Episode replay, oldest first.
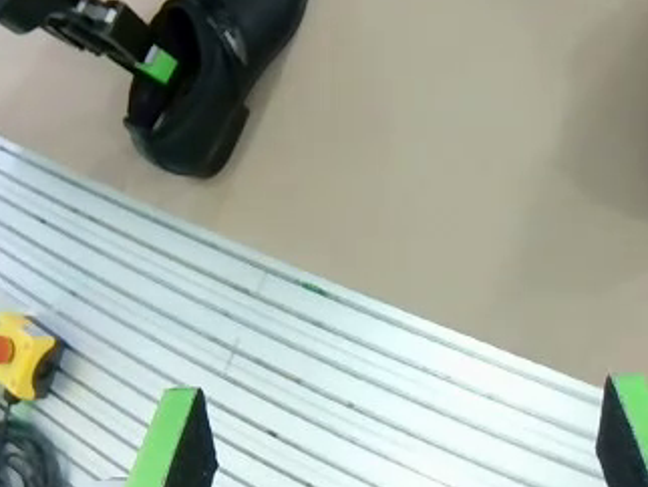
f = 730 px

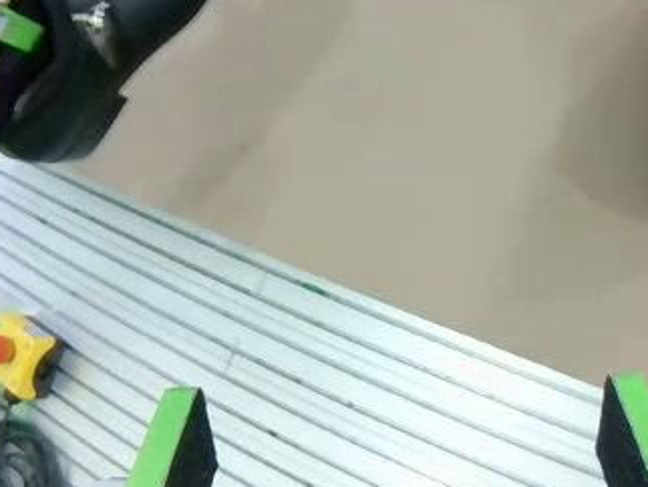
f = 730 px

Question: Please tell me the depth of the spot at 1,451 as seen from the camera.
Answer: 32.6 in.

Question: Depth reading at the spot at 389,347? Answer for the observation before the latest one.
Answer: 27.1 in.

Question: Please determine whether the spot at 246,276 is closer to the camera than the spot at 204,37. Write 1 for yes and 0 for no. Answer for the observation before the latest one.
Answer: 0

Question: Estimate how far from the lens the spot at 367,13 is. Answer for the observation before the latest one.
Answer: 23.8 in.

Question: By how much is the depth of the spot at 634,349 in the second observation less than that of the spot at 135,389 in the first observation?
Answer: 12.4 in.

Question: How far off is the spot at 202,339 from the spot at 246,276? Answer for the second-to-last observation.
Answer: 3.3 in.

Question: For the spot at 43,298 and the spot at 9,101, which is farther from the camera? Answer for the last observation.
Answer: The spot at 43,298.

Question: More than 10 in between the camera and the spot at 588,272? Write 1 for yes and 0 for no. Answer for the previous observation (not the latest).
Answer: 1

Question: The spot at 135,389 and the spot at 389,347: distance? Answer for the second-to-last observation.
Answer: 11.8 in.

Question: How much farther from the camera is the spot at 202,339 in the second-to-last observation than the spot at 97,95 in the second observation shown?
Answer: 11.7 in.

